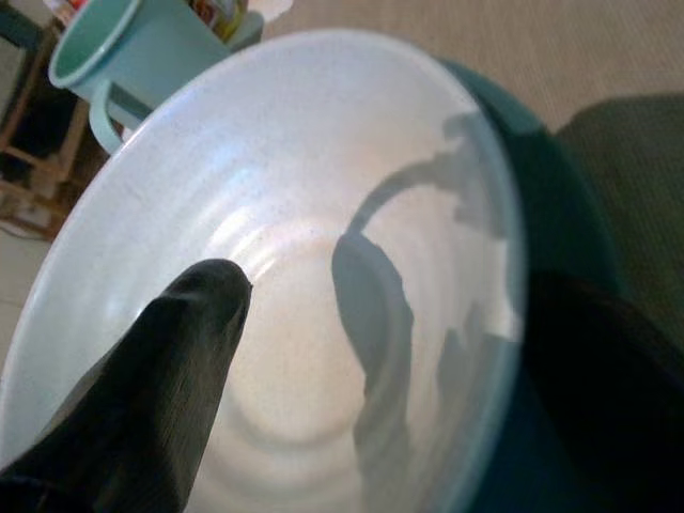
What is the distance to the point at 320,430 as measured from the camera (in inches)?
4.95

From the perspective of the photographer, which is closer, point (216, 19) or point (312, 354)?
point (312, 354)

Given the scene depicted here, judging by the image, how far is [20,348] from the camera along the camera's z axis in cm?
14.6

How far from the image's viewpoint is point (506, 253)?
77mm

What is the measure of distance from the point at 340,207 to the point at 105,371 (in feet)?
0.318

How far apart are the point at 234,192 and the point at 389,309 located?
7.8 centimetres

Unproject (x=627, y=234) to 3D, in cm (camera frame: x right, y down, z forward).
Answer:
(7.4, -0.4, 11.3)

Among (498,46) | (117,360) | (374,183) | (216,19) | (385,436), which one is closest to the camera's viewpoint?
(117,360)

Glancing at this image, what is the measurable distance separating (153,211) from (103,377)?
0.115 meters

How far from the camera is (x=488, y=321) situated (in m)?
0.075

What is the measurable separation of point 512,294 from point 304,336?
0.268ft

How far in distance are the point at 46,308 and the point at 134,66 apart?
0.151 metres

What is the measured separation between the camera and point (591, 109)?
0.438ft

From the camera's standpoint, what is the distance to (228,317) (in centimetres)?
8.9

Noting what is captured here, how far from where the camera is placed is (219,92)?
151 mm

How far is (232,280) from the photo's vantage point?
0.318ft

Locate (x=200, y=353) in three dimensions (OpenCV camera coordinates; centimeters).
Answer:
(-2.4, 1.7, 7.4)

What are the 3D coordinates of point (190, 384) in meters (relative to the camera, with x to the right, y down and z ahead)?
(-0.025, 0.022, 0.070)

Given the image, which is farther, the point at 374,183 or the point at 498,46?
the point at 498,46

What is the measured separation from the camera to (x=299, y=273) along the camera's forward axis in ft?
0.504

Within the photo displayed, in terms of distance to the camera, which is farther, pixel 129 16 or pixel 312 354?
pixel 129 16

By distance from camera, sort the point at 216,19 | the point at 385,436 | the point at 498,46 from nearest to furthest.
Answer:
1. the point at 385,436
2. the point at 498,46
3. the point at 216,19

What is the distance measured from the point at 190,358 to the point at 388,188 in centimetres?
8.0
